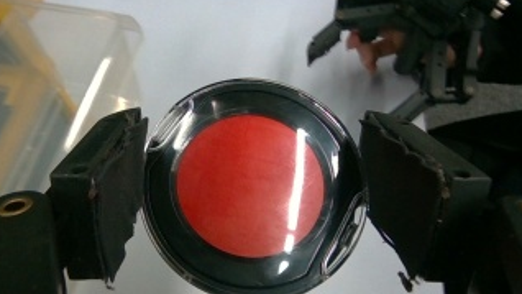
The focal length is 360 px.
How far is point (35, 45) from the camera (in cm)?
23.2
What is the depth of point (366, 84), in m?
0.407
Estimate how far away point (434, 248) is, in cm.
6.5
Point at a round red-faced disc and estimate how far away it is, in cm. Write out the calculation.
Pixel: (253, 188)
Endpoints: (197, 133), (301, 237)
Span in pixels = √((301 - 197)² + (237 - 133)²) = 147 px
Real span ≈ 3.4 cm
Distance from the camera = focal length · real span / span in pixels = 360 · 3.4 / 147 = 8.3 cm
